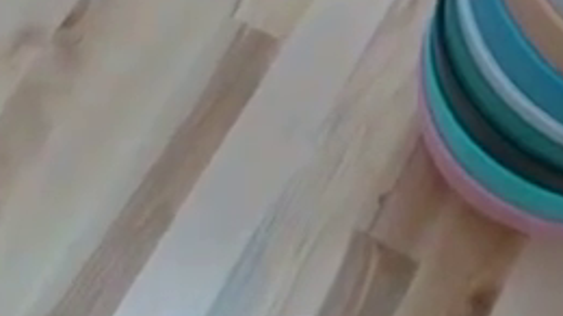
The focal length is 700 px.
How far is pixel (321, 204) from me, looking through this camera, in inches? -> About 15.7 inches
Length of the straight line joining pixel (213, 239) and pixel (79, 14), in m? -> About 0.173 metres
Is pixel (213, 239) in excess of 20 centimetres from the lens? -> Yes
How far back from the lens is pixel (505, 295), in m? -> About 0.380 metres
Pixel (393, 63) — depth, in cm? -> About 43.4 centimetres
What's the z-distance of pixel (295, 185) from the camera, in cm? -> About 40.4 centimetres
